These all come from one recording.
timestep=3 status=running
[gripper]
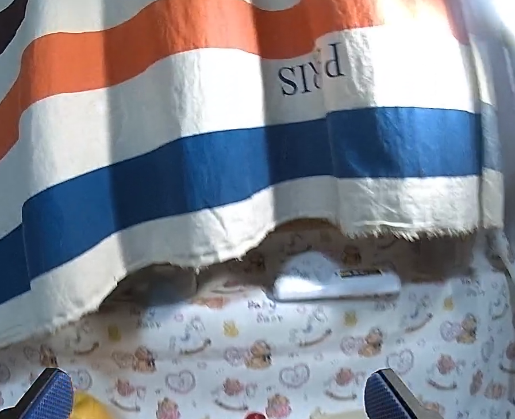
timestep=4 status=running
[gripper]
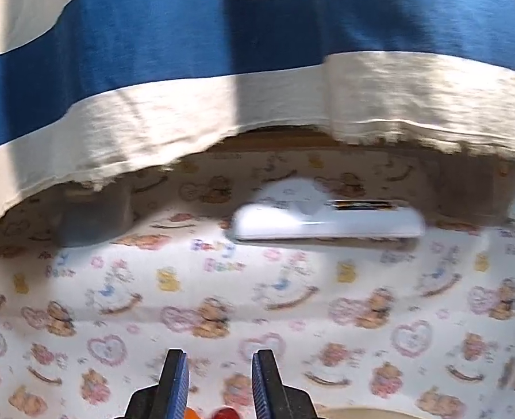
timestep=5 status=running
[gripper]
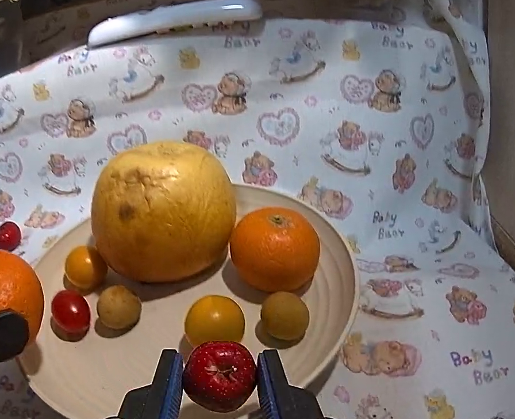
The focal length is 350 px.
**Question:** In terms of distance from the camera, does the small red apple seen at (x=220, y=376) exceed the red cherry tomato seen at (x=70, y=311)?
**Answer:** No.

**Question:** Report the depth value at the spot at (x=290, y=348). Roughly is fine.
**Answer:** 16cm.

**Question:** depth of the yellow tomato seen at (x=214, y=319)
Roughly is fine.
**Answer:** 15cm.

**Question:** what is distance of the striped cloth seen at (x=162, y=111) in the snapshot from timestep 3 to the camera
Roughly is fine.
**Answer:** 29cm.

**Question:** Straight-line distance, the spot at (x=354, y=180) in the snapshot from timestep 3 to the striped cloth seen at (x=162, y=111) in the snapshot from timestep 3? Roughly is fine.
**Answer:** 18cm.

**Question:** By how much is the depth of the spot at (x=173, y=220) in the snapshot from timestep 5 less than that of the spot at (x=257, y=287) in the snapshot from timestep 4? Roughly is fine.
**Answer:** 8cm.

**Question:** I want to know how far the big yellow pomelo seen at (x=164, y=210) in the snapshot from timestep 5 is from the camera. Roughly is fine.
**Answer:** 17cm.

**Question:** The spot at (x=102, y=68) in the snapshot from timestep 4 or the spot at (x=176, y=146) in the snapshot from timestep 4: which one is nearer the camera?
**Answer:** The spot at (x=102, y=68) in the snapshot from timestep 4.

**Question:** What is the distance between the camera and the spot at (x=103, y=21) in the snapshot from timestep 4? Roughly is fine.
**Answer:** 16cm.

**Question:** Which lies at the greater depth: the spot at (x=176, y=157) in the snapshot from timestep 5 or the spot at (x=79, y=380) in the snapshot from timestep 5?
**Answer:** The spot at (x=176, y=157) in the snapshot from timestep 5.

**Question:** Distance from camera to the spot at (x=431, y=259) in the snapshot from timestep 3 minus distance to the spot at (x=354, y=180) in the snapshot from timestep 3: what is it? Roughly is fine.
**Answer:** 9cm.

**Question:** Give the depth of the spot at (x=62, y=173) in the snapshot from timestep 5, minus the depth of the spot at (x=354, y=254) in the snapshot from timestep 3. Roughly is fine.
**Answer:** -17cm.

